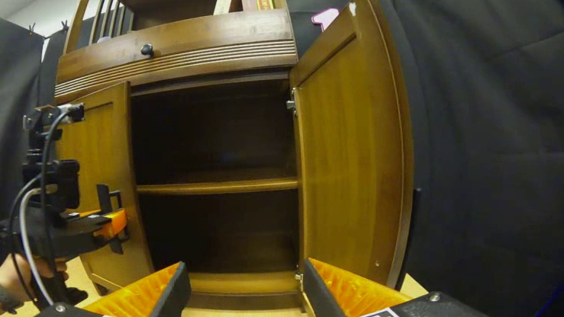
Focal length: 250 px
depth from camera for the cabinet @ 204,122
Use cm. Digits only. 82.7
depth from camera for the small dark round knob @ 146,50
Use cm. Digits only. 38.9
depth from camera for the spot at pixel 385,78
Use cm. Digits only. 16.1
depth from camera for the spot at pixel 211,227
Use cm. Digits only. 86.3
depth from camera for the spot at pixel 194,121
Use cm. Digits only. 82.4
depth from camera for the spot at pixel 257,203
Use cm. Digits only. 87.3
